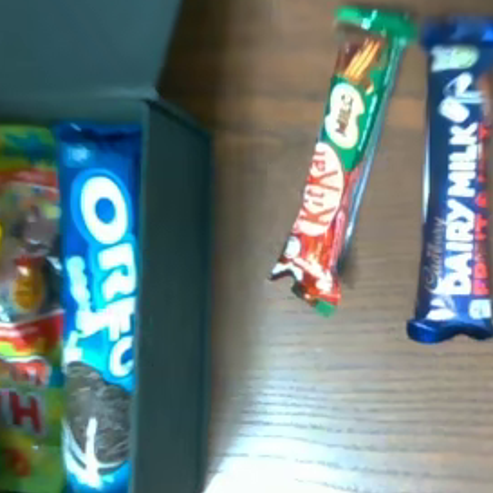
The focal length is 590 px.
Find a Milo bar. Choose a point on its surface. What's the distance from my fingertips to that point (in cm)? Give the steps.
Where the fingertips would meet: at (262, 384), depth ≈ 9.5 cm
Milo bar: at (374, 33), depth ≈ 27.1 cm
Ahead = object depth - fingertip depth = 27.1 - 9.5 = 17.6 cm
Right of the fingertips ≈ 5.1 cm
Down from the fingertips ≈ -9.8 cm
Total distance = √(ahead² + right² + down²) = √(17.6² + 5.1² + (-9.8)²) = 20.8 cm
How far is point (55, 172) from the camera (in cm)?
28.8
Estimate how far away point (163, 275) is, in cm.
23.8
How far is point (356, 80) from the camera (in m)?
0.265
